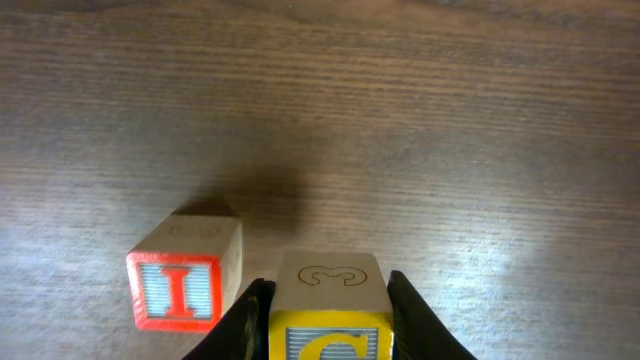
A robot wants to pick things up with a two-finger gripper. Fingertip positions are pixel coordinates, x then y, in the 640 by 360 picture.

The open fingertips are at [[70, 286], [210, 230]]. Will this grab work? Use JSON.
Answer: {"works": false, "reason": "finger_hits_object"}

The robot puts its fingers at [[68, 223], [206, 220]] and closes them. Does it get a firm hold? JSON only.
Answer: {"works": false, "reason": "finger_hits_object"}

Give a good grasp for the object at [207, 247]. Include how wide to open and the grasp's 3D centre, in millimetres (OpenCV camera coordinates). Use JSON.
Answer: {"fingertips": [[115, 251], [284, 258]], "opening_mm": 67, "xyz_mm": [-48, 29, 128]}

